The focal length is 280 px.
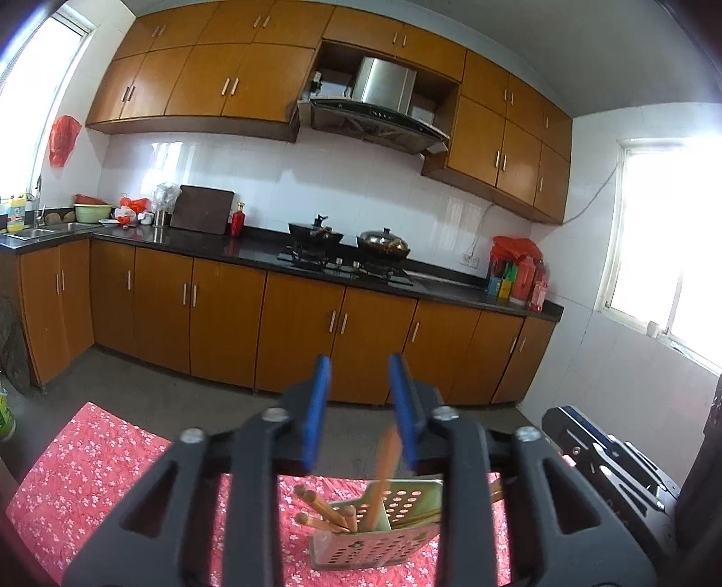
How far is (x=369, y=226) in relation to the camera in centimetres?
178.0

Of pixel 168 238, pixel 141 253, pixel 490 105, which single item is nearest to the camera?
pixel 141 253

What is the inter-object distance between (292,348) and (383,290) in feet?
1.737

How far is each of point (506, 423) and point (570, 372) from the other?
22.20 inches

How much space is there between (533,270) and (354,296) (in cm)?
129.0

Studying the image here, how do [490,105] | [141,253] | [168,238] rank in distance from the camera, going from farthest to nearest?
[490,105] > [168,238] > [141,253]

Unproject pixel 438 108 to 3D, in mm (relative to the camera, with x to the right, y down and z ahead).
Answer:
(548, -1295, 1558)

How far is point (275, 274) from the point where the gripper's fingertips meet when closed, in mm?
1158

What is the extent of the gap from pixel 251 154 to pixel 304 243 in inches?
30.05

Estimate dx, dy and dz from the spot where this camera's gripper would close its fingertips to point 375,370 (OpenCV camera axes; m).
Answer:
(0.083, 0.369, 1.310)

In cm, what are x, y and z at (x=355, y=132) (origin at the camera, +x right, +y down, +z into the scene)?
(-2.6, -99.3, 149.2)

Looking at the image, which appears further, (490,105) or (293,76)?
(490,105)

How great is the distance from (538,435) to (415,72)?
6.147 ft

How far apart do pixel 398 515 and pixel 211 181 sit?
1.916m

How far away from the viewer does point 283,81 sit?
3.684ft

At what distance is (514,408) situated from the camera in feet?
5.830

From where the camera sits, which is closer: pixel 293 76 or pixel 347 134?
pixel 293 76

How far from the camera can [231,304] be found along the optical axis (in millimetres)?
1211

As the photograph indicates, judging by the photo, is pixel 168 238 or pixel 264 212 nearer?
pixel 168 238

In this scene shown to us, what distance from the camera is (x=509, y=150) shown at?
56.49 inches

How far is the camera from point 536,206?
5.151 feet

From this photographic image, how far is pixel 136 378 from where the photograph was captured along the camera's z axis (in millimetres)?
1101

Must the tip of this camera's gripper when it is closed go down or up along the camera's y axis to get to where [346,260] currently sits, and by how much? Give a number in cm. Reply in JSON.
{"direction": "up", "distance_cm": 22.2}

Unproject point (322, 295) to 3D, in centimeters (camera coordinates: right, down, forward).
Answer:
(-17.4, 0.2, 127.9)

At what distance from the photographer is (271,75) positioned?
1098 millimetres

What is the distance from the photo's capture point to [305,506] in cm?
30.1

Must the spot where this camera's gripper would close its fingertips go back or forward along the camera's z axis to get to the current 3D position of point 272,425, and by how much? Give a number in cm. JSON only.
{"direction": "back", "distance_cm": 5.9}
